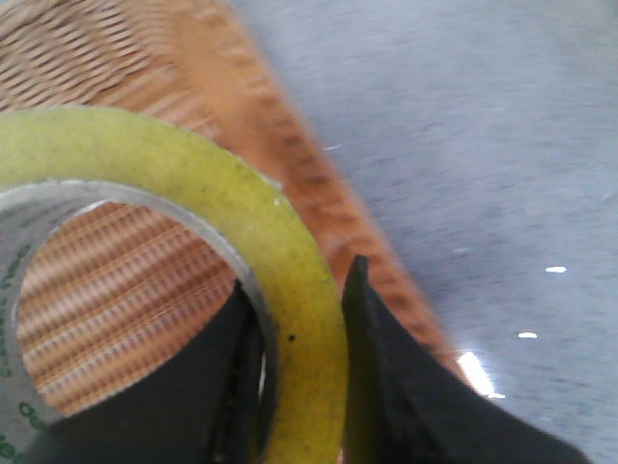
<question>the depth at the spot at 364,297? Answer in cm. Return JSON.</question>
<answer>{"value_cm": 10.4}</answer>
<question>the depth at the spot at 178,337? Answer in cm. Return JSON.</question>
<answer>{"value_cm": 25.9}</answer>
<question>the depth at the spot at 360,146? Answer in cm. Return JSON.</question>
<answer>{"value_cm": 28.8}</answer>
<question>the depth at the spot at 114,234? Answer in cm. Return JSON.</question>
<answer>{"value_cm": 27.5}</answer>
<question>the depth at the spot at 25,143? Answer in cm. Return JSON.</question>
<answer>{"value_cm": 9.6}</answer>
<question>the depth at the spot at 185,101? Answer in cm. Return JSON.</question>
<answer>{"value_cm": 28.7}</answer>
